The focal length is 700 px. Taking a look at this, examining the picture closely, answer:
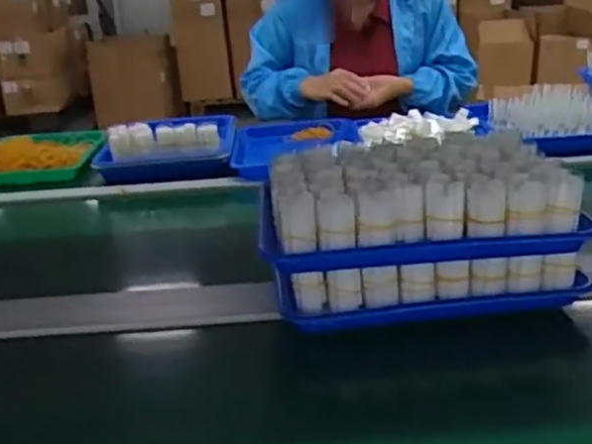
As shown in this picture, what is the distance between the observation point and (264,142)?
4.858ft

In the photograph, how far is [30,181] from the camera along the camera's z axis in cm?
132.3

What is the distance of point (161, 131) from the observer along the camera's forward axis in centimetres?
125.0

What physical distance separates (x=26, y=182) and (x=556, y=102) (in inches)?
40.42

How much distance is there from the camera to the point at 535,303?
740mm

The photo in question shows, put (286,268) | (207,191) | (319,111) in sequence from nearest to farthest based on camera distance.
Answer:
(286,268)
(207,191)
(319,111)

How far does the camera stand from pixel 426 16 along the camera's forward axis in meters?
1.559

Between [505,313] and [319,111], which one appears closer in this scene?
[505,313]

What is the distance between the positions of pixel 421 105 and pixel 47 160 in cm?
79.0

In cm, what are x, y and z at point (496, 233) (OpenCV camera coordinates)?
(19.0, 1.1, 66.7)

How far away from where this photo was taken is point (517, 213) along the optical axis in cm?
66.7

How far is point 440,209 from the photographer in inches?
26.39

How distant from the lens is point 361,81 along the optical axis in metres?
1.482

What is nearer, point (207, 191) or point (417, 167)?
point (417, 167)

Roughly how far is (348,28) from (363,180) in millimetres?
958

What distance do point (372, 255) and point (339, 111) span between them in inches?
38.50

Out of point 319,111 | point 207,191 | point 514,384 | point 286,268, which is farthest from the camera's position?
point 319,111

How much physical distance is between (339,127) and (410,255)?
83.8cm

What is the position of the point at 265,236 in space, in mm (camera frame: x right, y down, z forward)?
(-31, 15, 711)

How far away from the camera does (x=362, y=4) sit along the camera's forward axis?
1562 mm

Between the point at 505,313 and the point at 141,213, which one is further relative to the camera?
the point at 141,213

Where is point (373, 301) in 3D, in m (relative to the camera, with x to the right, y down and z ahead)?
(0.079, 0.082, 0.721)

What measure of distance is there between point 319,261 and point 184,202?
0.665 m
